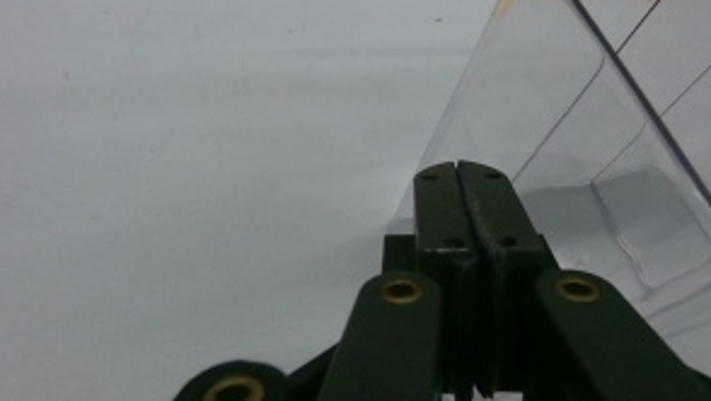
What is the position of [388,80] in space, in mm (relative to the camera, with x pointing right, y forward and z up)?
(13, 197, 46)

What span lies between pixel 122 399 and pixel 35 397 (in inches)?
0.69

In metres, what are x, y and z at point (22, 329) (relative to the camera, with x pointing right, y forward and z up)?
(-0.076, 0.132, -0.030)

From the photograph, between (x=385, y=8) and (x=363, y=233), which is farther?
(x=385, y=8)

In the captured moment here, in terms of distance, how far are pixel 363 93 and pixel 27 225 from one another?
0.109m

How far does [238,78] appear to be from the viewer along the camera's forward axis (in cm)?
18.3

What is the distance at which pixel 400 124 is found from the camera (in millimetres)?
187

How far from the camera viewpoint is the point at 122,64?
17.7 centimetres

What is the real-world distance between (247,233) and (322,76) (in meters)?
0.069

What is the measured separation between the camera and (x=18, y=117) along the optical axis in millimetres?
160

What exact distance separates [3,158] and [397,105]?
120mm

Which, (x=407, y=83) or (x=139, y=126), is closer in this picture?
(x=139, y=126)

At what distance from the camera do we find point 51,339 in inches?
5.19

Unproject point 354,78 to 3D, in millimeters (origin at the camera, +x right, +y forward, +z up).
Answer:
(0, 194, 46)

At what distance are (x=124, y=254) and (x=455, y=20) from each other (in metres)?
0.162

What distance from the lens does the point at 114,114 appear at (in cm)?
16.6

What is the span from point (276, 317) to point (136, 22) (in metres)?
0.117

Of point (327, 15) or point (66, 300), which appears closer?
point (66, 300)

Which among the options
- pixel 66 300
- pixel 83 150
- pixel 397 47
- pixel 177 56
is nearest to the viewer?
pixel 66 300

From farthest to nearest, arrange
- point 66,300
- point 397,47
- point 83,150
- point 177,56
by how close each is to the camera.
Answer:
point 397,47 > point 177,56 > point 83,150 > point 66,300

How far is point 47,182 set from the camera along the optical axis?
15.1 centimetres

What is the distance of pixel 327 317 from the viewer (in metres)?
0.146

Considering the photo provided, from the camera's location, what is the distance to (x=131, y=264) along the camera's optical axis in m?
0.144
